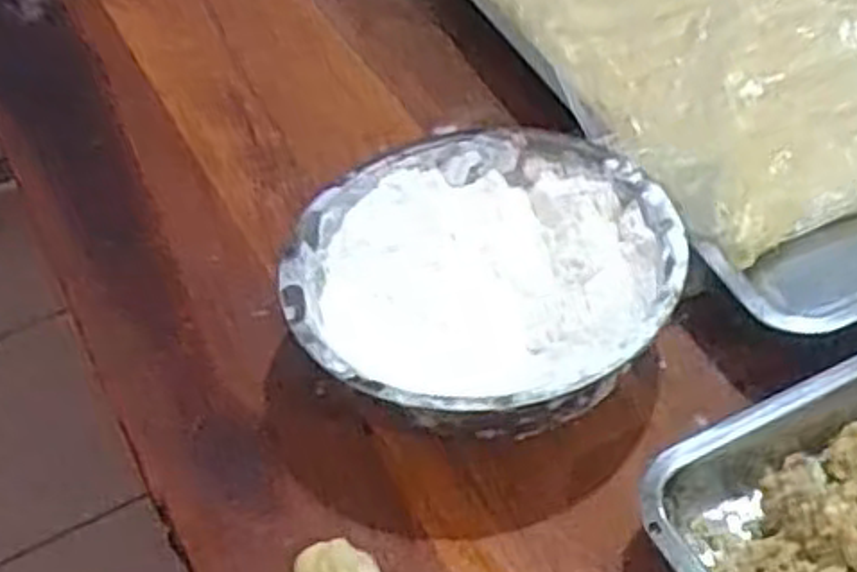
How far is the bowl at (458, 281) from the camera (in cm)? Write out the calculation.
Edge pixels: (276, 281), (687, 281)
Actual span ≈ 24.3 cm
Apparent span = 687 - 276 = 411 px
Focal length ≈ 1070 px
Distance from the camera = focal length * actual span / apparent span = 1070 * 24.3 / 411 = 63.3 cm
